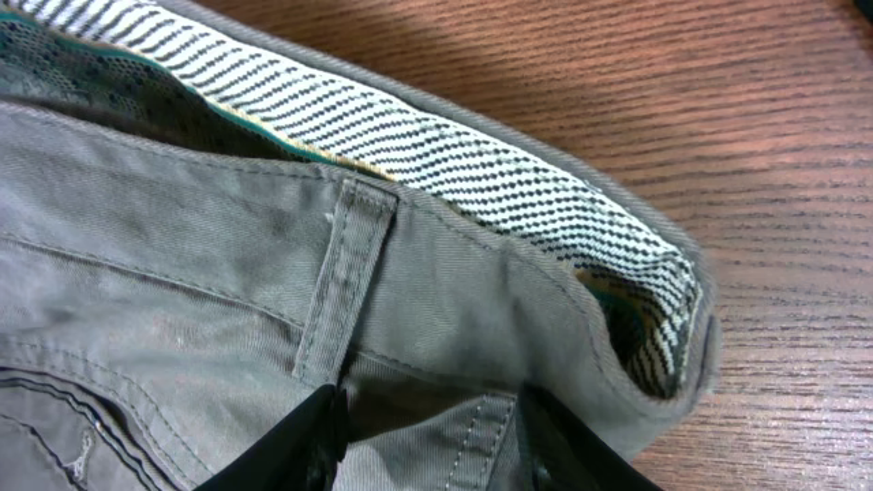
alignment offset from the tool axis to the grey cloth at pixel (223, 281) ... 6.1 cm left; 0.7 cm up
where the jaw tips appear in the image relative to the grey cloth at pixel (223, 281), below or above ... below
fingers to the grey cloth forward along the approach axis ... 4.0 cm
